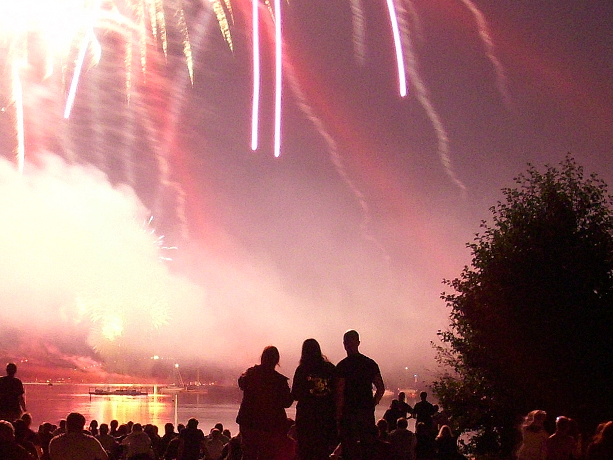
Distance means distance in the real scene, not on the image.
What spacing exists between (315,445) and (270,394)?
35.3 inches

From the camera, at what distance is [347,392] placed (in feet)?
42.6

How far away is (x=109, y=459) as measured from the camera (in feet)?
49.6

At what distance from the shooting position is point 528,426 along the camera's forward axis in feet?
63.8

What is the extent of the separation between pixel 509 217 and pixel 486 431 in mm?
8483

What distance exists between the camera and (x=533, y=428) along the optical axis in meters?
19.4

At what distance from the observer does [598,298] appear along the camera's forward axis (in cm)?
3818

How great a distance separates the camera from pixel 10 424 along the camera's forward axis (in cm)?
1312

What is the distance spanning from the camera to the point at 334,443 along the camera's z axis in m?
14.1

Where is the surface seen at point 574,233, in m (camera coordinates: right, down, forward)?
(10.35, 0.12, 39.14)

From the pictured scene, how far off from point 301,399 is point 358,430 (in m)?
0.83

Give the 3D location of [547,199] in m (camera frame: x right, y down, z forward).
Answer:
(9.48, -1.21, 39.94)

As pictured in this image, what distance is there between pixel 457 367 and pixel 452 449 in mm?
14611

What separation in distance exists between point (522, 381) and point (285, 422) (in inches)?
1014

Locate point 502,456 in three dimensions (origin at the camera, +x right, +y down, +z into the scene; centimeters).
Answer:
(714, 817, 3729)

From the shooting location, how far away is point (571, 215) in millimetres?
39480

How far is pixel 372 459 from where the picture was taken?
13.7 m

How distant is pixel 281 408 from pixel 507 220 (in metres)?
27.7
